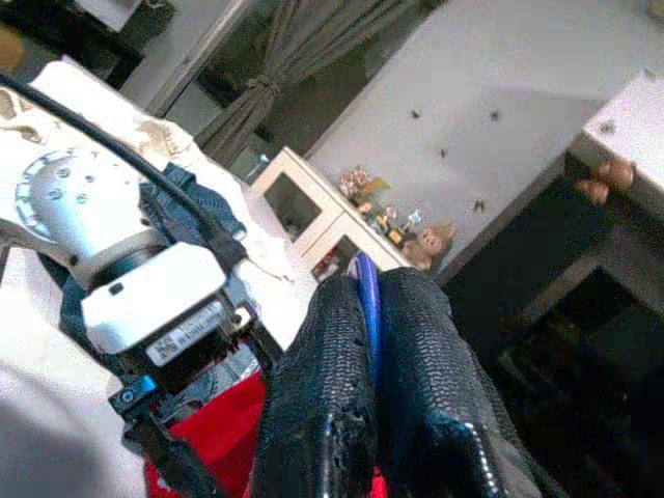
Query: Which is farther away in this picture, the spot at pixel (396, 294) or the spot at pixel (161, 330)?
Result: The spot at pixel (161, 330).
Query: How far away from the viewer does the spot at pixel (56, 333) sit?
Result: Around 38.0 cm.
Query: Can you tell if the spot at pixel (399, 343) is more than 10 cm away from the camera? Answer yes or no.
Result: No.
Query: Which of the spot at pixel (366, 342) and the spot at pixel (82, 476) is at the front, depth-wise?
Result: The spot at pixel (366, 342).
Query: What's the length of the vector from the spot at pixel (82, 476) to the spot at pixel (399, 343)?
Result: Around 33.5 cm.
Query: Range to the spot at pixel (64, 333)?
Result: Around 38.7 cm.
Query: Measure the straight-line distance from the spot at pixel (161, 330) to the spot at pixel (64, 333).
Result: Around 28.9 cm.
